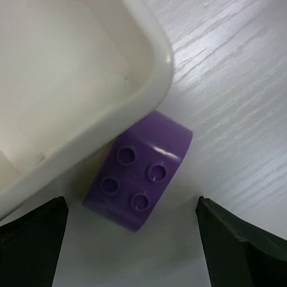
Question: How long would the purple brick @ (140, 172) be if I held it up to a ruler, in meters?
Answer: 0.056 metres

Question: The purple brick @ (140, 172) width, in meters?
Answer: 0.031 metres

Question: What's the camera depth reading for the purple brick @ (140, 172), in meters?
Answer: 0.127 metres

